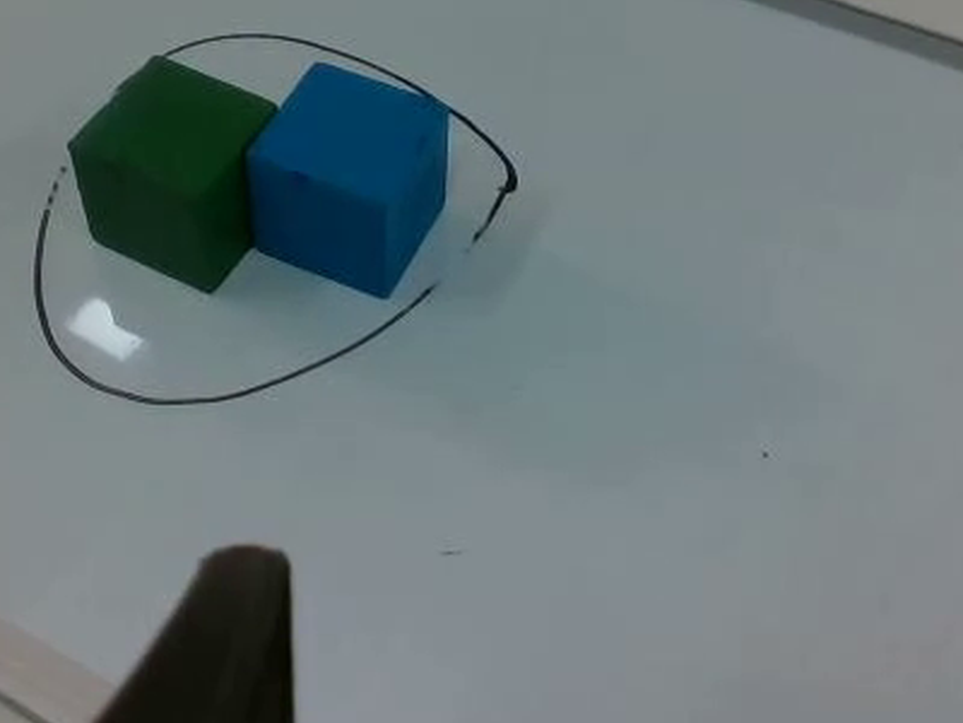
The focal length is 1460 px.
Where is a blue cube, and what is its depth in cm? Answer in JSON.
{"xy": [347, 162], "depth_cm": 45.8}
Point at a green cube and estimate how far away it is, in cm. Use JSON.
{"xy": [160, 155], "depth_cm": 46.1}
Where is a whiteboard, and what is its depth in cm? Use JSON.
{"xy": [718, 485], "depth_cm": 44.0}
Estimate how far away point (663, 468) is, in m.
0.44
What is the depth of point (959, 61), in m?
0.57
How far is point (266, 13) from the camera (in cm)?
58.8
